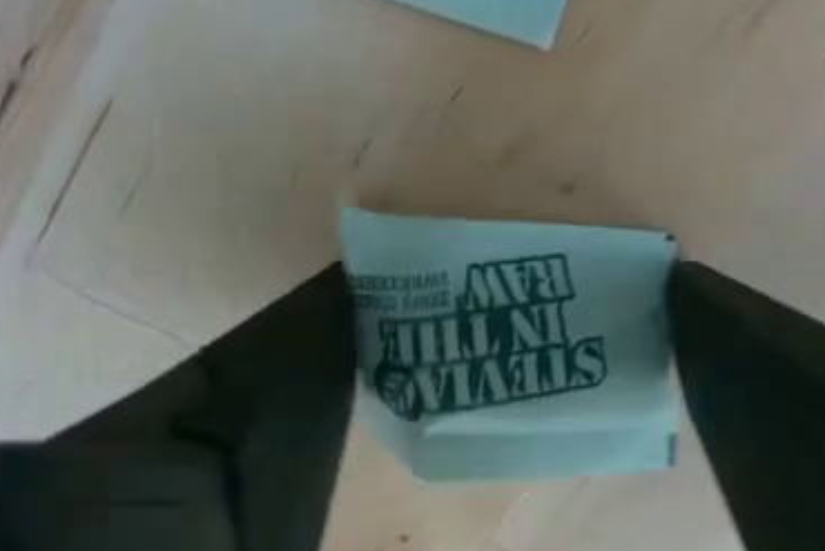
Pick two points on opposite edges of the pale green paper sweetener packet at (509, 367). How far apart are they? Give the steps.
Real span ≈ 3.6 cm
Endpoints: (509, 224), (509, 478)
Apparent span = 478 - 224 = 254 px
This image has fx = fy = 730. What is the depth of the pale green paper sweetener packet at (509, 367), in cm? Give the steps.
Depth = focal length × real span / apparent span = 730 × 3.6 / 254 = 10.3 cm
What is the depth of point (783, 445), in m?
0.08
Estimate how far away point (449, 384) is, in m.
0.10
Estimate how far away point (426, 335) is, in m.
0.10
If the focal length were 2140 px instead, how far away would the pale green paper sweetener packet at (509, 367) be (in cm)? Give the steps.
Depth = focal length × real span / apparent span = 2140 × 3.6 / 254 = 30.3 cm
